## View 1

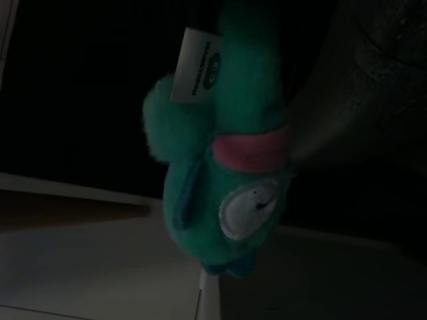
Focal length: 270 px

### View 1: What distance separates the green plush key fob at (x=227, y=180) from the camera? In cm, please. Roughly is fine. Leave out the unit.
8

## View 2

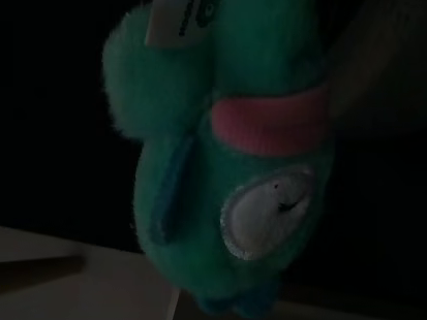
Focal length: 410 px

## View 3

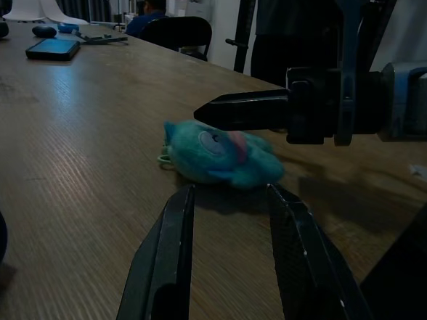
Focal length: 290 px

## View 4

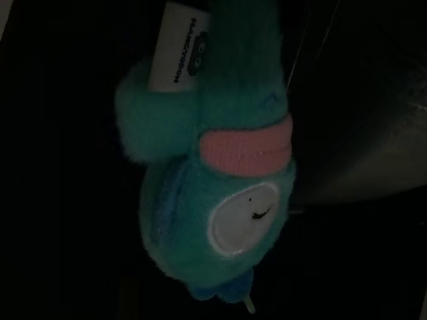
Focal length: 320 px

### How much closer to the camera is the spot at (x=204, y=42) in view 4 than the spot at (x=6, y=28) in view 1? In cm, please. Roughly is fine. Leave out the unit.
49

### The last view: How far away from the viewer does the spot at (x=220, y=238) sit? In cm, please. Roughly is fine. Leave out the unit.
9

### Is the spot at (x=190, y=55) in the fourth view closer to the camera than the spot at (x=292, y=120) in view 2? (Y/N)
Y

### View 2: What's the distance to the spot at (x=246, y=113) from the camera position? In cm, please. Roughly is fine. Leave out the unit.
9

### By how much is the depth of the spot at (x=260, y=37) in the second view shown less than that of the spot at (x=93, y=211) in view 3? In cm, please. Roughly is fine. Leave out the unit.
13

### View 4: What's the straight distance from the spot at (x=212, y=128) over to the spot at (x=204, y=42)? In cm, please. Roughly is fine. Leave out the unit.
2

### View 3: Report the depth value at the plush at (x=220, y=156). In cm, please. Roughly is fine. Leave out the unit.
23

